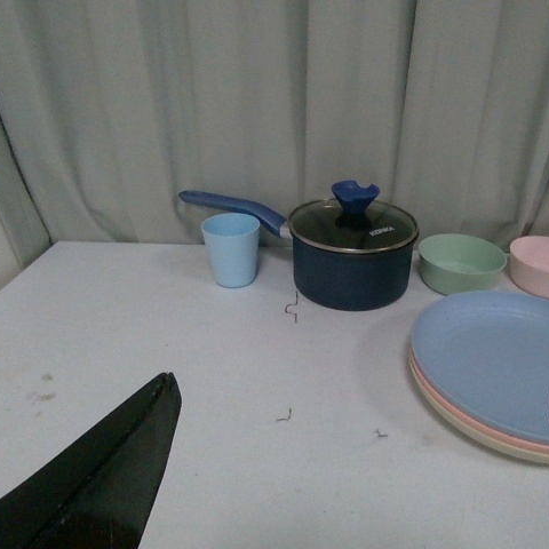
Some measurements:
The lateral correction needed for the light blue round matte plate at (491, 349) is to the right.
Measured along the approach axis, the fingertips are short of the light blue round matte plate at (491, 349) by 32.1 centimeters.
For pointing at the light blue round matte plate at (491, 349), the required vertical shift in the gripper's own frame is down.
